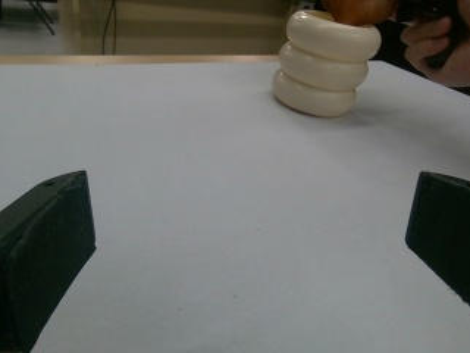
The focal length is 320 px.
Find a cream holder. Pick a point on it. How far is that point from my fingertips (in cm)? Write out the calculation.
Where the fingertips would meet: at (244, 182), depth ≈ 11.2 cm
Cream holder: at (329, 49), depth ≈ 33.1 cm
Ahead = object depth - fingertip depth = 33.1 - 11.2 = 21.9 cm
Right of the fingertips ≈ 10.8 cm
Down from the fingertips ≈ -13.5 cm
Distance = sqrt(ahead^2 + right^2 + down^2) = sqrt(21.9^2 + 10.8^2 + (-13.5)^2) = 27.9 cm
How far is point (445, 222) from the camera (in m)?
0.086
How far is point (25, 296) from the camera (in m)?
0.061
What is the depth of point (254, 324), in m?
0.153
